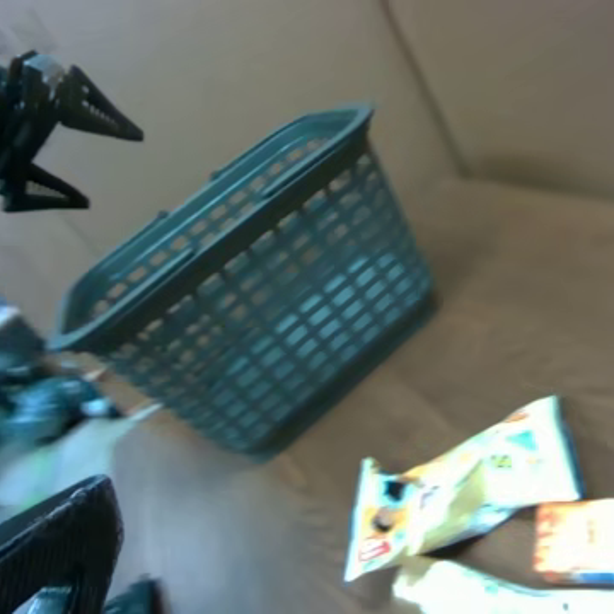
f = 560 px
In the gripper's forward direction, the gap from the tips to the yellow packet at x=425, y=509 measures 27.2 centimetres.
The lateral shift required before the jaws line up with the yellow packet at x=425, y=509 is 3.2 centimetres right.
